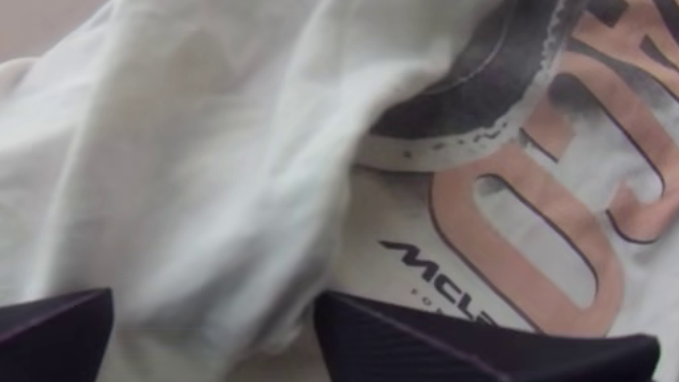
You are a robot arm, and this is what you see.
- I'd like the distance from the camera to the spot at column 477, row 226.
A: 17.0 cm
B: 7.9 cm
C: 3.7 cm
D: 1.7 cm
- A
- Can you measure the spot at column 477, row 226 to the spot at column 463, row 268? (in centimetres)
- 1.7 cm
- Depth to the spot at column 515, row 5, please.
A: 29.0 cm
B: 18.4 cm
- B
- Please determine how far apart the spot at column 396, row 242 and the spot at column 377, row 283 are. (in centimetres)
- 1.6 cm
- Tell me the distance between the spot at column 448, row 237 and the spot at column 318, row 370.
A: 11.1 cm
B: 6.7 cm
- B
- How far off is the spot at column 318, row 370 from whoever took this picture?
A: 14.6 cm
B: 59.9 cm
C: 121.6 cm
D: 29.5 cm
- A
